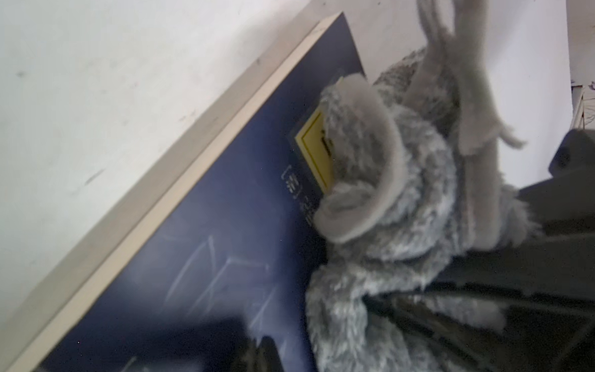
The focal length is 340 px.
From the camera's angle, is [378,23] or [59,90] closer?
[59,90]

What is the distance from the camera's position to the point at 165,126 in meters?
0.080

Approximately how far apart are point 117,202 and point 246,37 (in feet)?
0.179

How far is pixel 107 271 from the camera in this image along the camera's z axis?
7.2 cm

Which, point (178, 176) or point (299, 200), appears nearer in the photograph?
point (178, 176)

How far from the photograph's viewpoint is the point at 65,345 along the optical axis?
66 mm

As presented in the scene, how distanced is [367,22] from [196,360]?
4.99 inches

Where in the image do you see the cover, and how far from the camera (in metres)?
(177, 282), 0.080 metres

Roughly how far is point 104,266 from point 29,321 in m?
0.016

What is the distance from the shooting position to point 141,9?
7.2 centimetres

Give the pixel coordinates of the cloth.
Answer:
(382, 230)

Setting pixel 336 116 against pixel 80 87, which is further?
pixel 336 116

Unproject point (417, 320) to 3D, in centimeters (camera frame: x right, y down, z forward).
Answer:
(3.9, 4.1, 12.1)

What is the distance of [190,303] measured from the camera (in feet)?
0.274

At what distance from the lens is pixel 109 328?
0.071 meters

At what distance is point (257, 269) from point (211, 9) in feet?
0.222

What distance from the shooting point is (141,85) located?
7.4cm

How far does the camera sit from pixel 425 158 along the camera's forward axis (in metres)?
0.091

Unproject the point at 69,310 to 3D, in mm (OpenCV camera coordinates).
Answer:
(-48, 25, 68)
